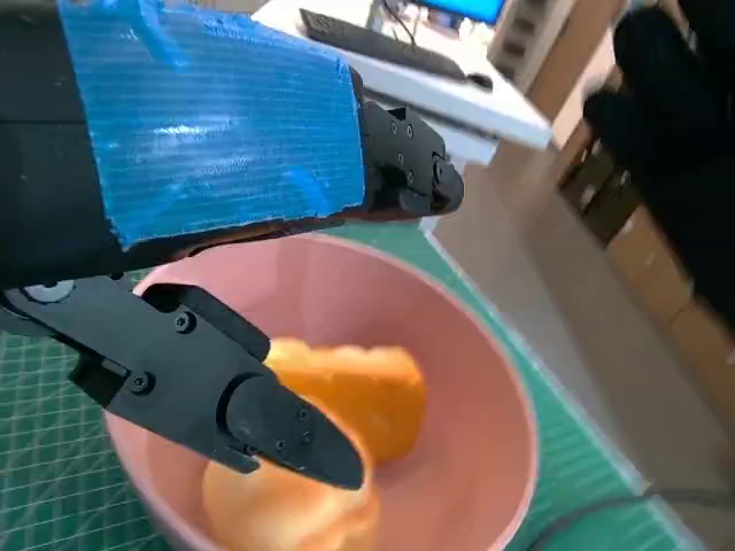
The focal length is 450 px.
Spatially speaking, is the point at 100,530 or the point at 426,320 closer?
the point at 100,530

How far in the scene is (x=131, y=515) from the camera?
0.217 meters

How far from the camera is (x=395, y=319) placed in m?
0.311

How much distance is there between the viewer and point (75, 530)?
0.205m

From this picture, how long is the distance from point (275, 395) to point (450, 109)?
1.052m

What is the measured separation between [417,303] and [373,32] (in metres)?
0.956

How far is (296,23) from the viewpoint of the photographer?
0.985m

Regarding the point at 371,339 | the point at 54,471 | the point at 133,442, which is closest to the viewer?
the point at 133,442

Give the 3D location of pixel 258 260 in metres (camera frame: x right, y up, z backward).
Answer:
(-0.064, 0.011, -0.272)

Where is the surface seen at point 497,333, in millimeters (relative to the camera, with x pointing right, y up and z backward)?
(127, -53, -435)

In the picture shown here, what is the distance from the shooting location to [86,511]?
0.696 ft

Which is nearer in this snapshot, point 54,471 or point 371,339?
point 54,471

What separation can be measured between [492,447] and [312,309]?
145 mm

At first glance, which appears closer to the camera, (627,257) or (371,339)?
(371,339)

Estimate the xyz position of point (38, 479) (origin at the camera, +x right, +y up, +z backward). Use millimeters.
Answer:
(-159, -98, -217)

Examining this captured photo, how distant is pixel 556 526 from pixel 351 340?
0.582 feet

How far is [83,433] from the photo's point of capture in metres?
0.241

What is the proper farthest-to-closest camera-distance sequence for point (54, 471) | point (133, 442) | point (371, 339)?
1. point (371, 339)
2. point (54, 471)
3. point (133, 442)

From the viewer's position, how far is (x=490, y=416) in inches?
9.67

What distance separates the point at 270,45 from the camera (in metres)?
0.066

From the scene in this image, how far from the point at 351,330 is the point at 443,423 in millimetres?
91

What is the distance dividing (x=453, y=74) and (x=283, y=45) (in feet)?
3.923

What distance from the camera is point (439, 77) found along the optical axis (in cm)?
110.2
